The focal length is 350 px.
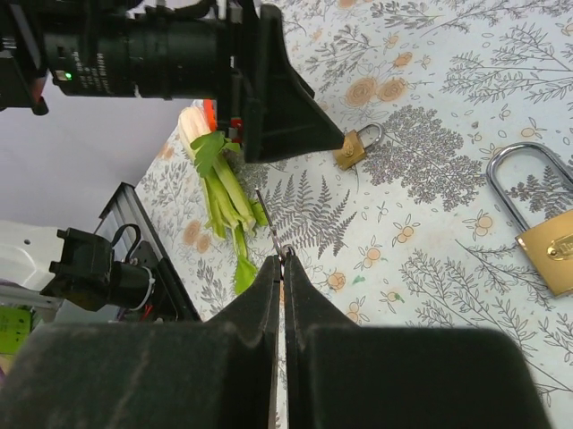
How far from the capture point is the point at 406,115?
1.159 feet

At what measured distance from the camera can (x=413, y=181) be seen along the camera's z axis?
0.322 meters

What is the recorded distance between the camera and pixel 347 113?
1.331 feet

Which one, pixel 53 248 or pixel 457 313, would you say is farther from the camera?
pixel 53 248

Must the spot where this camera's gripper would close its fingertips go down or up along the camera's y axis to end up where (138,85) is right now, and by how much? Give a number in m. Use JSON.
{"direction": "up", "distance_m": 0.111}

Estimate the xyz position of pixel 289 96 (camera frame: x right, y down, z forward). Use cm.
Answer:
(0.2, -8.4, 24.1)

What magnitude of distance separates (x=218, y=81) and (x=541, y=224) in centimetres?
23.9

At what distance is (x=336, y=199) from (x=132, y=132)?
51.2cm

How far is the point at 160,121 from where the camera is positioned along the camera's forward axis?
0.720m

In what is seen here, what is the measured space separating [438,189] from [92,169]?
655 mm

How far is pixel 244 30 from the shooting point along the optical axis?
0.223 meters

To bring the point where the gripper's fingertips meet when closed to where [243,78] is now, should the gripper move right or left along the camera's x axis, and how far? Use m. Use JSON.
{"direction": "left", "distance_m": 0.029}

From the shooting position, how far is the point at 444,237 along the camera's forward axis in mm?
286

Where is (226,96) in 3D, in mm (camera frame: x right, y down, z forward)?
(-43, -87, 249)

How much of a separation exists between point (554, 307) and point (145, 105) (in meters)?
0.706

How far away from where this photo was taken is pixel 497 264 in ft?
0.834

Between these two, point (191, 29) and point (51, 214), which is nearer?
point (191, 29)

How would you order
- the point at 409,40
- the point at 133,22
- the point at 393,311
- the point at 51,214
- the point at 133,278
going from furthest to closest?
the point at 51,214
the point at 133,278
the point at 409,40
the point at 393,311
the point at 133,22

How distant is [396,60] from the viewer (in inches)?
15.31

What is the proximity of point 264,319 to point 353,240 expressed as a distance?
26.6 centimetres

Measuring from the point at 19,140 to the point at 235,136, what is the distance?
0.555 metres

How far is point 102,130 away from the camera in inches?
26.40

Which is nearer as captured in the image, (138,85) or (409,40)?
(138,85)

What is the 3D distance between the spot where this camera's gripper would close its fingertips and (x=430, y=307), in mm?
175

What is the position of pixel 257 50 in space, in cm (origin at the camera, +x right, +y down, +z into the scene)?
(-1.7, -9.9, 20.7)

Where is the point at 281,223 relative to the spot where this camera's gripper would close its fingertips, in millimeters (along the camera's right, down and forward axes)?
(-5, -13, 260)

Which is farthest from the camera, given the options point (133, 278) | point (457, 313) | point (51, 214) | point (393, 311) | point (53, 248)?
point (51, 214)
